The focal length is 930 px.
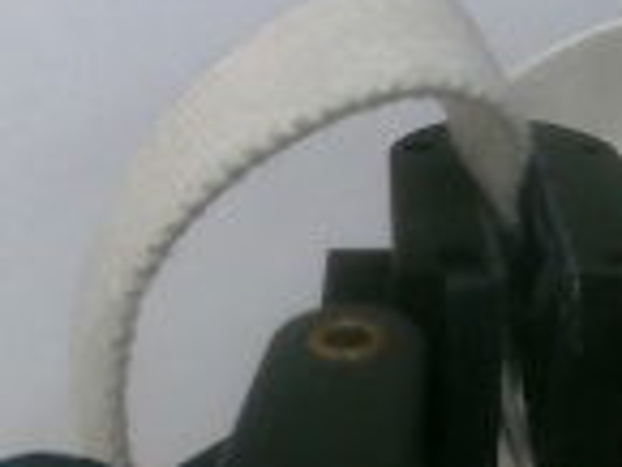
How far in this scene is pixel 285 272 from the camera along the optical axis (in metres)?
0.23

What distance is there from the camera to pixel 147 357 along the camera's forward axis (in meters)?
0.22

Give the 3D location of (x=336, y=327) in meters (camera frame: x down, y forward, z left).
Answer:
(0.009, 0.084, -0.003)

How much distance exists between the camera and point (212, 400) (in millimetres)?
214

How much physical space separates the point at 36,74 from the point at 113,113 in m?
0.03

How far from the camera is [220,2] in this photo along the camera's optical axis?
27.7 cm

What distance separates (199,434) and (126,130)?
0.09m

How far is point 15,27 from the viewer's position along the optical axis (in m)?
0.28

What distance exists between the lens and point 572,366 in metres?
0.08

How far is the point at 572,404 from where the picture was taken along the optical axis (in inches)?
3.33

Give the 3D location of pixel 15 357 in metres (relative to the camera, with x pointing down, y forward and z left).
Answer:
(0.029, 0.225, 0.068)

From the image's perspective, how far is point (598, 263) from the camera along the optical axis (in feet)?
0.27

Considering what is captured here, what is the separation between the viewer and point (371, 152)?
0.24 m

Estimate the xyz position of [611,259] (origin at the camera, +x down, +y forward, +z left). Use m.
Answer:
(0.002, 0.084, -0.028)
